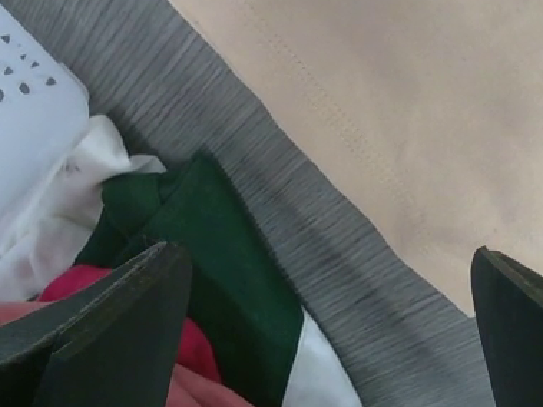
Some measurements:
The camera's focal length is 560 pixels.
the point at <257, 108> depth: 23.1 centimeters.
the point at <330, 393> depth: 27.7 centimeters.
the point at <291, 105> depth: 21.7 centimeters.
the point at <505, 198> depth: 19.5 centimeters.
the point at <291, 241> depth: 26.2 centimeters.
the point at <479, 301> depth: 13.5 centimeters.
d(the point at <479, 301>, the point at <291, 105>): 11.2 centimeters.
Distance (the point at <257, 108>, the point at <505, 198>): 10.4 centimeters.
